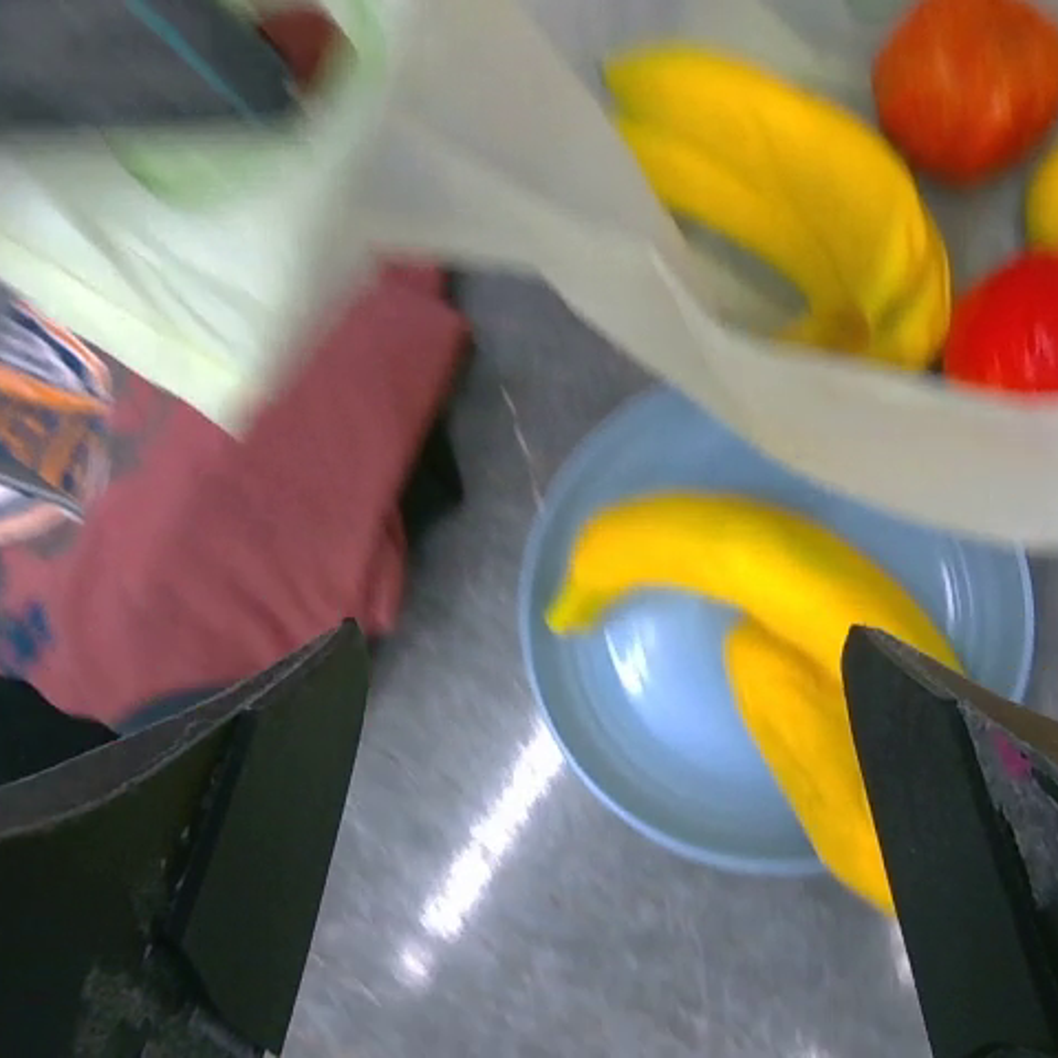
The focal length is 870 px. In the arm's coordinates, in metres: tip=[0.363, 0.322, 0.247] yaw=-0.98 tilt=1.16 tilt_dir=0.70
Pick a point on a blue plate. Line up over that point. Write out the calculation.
Blue plate: pixel (653, 816)
Going straight down, the gripper lands at: (736, 725)
Error right in the picture ≈ -0.033 m
Error up in the picture ≈ -0.036 m
Picture right, in the arm's axes = (cos(yaw), sin(yaw)) = (cos(-0.98), sin(-0.98)) = (0.557, -0.830)
Picture up, in the arm's axes = (-sin(yaw), cos(yaw)) = (0.830, 0.557)
Move = error right * picture right + error up * picture up = -0.033 * (0.557, -0.830) + (-0.036) * (0.830, 0.557) = (-0.048, 0.007) m
Target = tip + move = (0.363, 0.322) + (-0.048, 0.007) = (0.315, 0.329) m
Distance to move = sqrt((-0.048)^2 + 0.007^2) = 0.049 m
Lined up before the move (within 0.02 m)? 0.049 >= 0.02, so no
